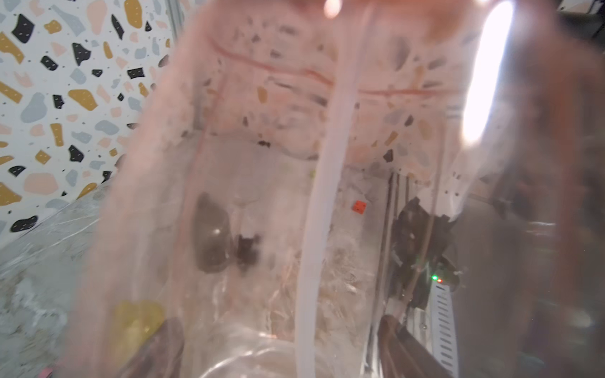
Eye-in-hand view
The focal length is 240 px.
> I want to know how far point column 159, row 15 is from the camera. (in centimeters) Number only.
68.4
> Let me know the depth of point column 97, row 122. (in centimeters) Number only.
58.1
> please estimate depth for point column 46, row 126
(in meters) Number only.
0.479
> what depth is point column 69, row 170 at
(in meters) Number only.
0.541
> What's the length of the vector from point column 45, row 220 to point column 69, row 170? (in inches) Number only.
4.8
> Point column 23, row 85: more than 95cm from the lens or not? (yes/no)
No
